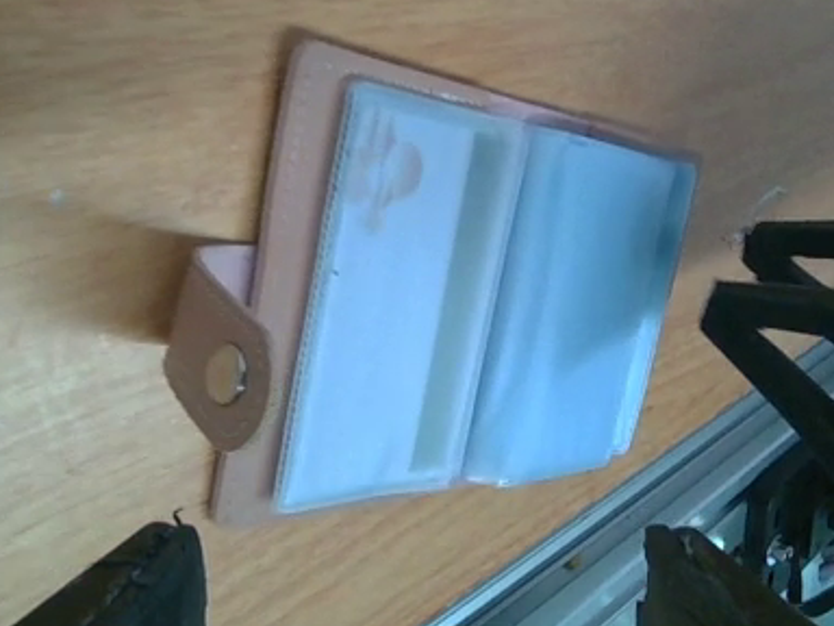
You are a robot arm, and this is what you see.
How far should I advance the hand so its fingertips are level with the card holder near (437, 318)? Measure in inches. Leave out the unit. Answer: 4.2
Is the robot's tool lined up with the card holder near (437, 318), allowing 2 in of error? (yes/no) Answer: Yes.
